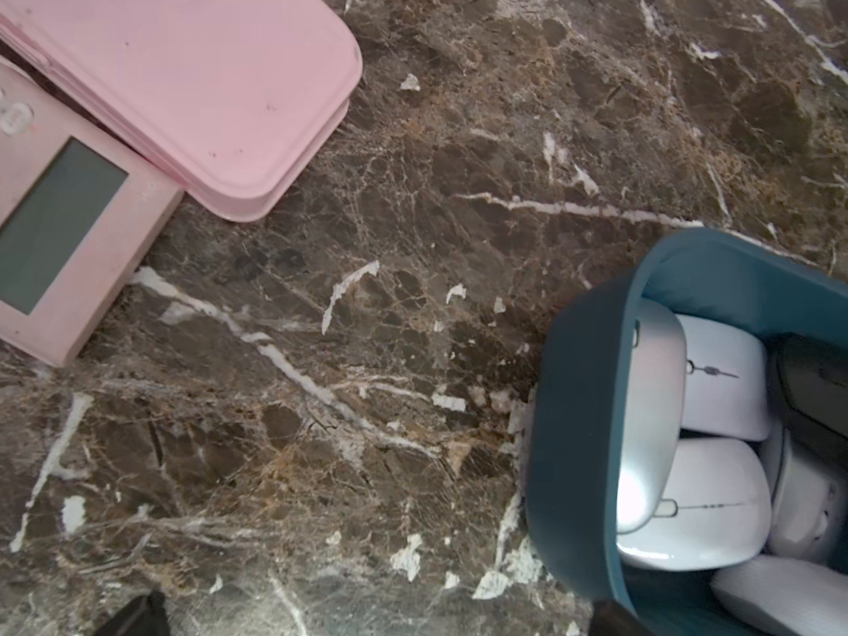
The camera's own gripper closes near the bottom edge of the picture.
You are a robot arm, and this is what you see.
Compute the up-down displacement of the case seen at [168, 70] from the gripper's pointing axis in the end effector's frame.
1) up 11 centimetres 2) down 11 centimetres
1

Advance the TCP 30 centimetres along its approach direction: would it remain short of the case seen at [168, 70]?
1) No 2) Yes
1

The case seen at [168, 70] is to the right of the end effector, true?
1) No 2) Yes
1

